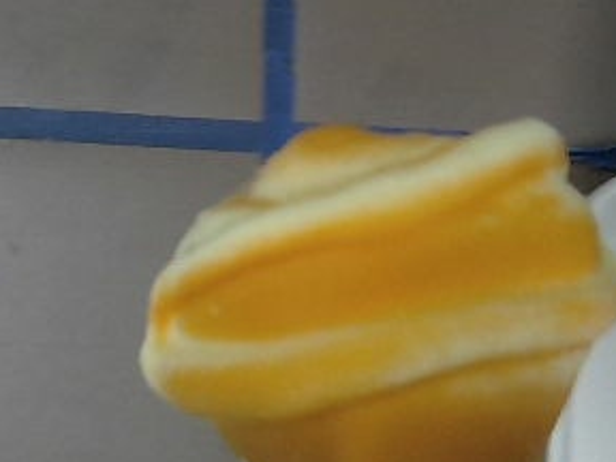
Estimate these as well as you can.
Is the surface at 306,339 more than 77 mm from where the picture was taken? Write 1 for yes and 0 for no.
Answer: 1
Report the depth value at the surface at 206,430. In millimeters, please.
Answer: Approximately 330 mm.
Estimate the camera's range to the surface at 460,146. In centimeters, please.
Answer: Approximately 13.6 cm.
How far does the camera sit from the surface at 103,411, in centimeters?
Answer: Approximately 32.9 cm.
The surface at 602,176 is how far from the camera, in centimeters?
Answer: Approximately 31.0 cm.
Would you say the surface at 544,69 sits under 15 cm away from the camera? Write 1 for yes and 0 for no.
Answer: 0
